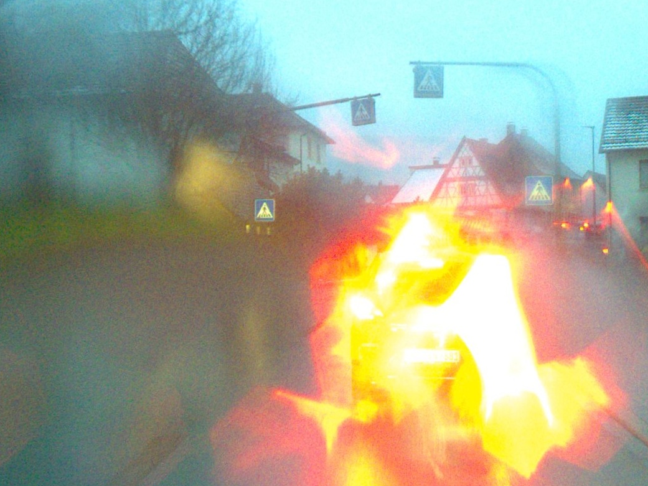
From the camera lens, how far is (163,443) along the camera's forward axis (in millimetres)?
7616

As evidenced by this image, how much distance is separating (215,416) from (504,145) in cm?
1966

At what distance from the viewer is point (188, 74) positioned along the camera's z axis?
28937 mm

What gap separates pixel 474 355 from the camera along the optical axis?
30.4ft

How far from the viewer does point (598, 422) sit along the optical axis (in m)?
8.76

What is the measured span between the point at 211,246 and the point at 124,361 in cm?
3114

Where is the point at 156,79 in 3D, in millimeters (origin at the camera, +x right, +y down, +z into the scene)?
(-4298, -4027, 26158)

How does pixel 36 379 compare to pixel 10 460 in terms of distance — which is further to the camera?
pixel 36 379

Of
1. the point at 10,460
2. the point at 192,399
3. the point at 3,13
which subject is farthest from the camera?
the point at 3,13

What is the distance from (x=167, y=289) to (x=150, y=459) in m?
12.7

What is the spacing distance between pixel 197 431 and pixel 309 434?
922 millimetres

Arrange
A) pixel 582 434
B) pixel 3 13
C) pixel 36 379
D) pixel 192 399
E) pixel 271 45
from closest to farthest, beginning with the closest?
pixel 582 434 < pixel 192 399 < pixel 36 379 < pixel 3 13 < pixel 271 45

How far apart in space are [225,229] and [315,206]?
5599 millimetres

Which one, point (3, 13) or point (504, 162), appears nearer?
point (3, 13)

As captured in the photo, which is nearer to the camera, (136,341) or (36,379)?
(36,379)

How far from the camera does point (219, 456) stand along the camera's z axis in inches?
287

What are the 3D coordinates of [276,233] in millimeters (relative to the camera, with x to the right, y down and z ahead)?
(-1721, -344, 36661)

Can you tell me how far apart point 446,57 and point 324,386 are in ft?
62.9

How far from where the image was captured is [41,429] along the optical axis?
27.4 ft

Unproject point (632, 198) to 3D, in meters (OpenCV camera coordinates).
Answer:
(15.73, -2.19, 50.56)

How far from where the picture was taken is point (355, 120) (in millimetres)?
34613

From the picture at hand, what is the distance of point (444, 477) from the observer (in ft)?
30.3

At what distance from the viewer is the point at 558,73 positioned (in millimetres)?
26588
